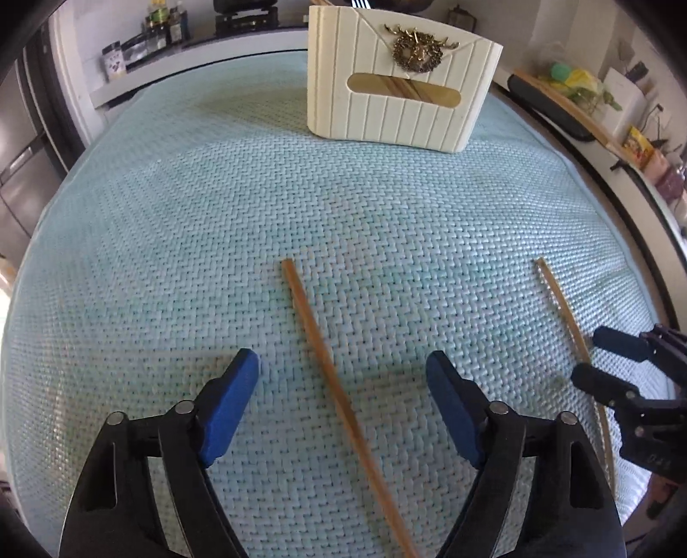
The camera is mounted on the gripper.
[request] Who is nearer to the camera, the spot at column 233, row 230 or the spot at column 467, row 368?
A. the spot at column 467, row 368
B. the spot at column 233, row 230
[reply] A
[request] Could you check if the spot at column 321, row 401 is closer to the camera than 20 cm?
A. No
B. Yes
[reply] B
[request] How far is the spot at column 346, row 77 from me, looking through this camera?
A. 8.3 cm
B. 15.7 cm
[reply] B
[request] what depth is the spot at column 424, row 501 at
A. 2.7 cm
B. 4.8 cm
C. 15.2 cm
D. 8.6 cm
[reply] D
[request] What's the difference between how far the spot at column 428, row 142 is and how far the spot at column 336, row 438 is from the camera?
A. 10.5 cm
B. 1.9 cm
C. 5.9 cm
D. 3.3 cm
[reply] A
